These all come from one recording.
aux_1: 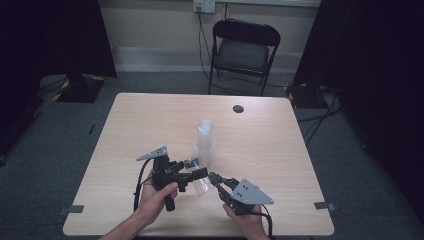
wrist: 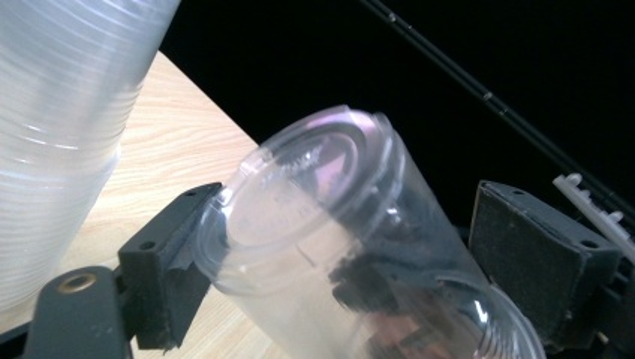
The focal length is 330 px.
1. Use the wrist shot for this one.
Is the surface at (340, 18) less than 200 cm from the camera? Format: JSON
{"value": true}
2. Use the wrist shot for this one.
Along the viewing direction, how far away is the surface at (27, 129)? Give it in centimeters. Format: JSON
{"value_cm": 11.9}
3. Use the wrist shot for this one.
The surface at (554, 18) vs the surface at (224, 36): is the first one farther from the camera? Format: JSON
{"value": false}
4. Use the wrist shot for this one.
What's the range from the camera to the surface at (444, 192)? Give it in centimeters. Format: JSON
{"value_cm": 116.2}
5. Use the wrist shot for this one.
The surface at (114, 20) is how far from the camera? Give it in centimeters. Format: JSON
{"value_cm": 11.6}
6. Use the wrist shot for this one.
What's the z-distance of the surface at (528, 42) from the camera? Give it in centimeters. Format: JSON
{"value_cm": 96.3}
